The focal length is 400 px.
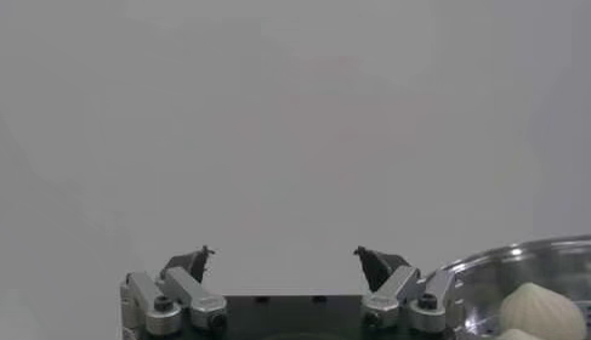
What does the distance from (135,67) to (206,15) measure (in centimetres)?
14.7

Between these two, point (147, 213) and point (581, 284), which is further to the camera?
point (147, 213)

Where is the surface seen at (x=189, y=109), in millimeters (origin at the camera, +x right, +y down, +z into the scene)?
(-176, -99, 648)

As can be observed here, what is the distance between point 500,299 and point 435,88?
1.107ft

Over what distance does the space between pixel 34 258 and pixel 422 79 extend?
713 millimetres

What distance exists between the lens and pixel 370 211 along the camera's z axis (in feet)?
2.181

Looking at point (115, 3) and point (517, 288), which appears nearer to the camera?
point (517, 288)

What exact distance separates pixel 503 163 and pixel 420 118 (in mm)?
150

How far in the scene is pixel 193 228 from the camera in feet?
2.147

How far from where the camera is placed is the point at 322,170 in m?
0.661

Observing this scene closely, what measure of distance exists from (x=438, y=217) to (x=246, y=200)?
313 mm

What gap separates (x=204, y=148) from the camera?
0.651 m

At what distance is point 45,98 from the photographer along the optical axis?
2.075 feet

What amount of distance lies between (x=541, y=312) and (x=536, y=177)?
0.318 metres

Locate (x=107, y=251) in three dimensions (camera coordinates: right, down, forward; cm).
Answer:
(-31.7, 13.8, 64.8)

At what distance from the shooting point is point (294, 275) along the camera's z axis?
66.2cm

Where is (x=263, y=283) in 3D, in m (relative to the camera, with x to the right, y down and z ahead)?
(-0.054, 0.187, 0.662)

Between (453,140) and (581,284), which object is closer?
(581,284)

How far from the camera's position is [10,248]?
638mm

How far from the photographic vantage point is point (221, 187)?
65.5cm

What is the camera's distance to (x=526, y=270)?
0.483 meters
